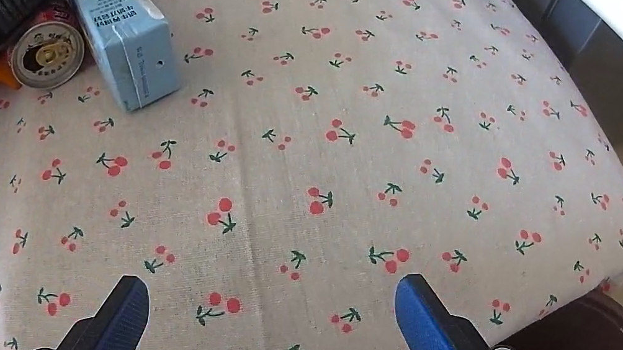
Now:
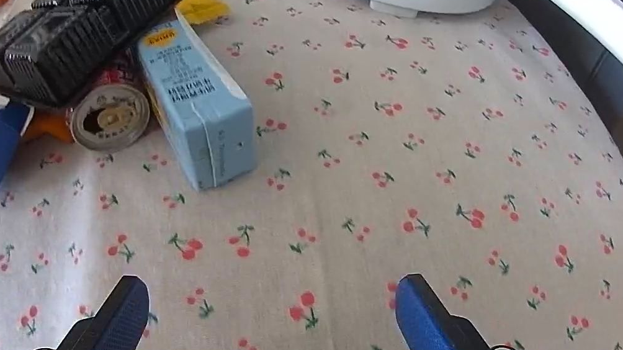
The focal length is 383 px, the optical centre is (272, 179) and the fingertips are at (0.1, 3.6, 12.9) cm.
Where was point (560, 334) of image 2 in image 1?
[508, 247]
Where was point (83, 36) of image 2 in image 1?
out of view
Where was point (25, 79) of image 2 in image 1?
out of view
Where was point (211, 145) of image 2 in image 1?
[131, 63]
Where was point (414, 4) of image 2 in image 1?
out of view
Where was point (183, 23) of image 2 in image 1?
out of view
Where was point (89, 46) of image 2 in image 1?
out of view
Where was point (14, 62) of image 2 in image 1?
out of view
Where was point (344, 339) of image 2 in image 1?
[263, 245]
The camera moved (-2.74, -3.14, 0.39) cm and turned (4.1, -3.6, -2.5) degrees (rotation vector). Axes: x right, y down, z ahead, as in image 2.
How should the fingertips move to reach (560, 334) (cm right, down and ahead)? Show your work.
Same point in image 1: (508, 247)
Lens distortion: too large to triangulate
Estimated depth ≈ 14.7 cm
Right of the camera ≈ 15.1 cm
Down from the camera ≈ 8.1 cm
From the fingertips = (right, down, depth) − fingertips = (15.1, 8.1, 14.7) − (0.1, 3.6, 12.9) = (15.0, 4.5, 1.8) cm
Between the fingers? no
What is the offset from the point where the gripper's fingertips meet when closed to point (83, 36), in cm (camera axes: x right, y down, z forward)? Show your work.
Same point in image 1: out of view, so can't triangulate
Estimated depth ≈ 17.1 cm
Right of the camera ≈ -9.8 cm
Down from the camera ≈ -7.4 cm
From the fingertips = (right, down, depth) − fingertips = (-9.8, -7.4, 17.1) − (0.1, 3.6, 12.9) = (-9.9, -11.0, 4.2) cm
Between the fingers? no
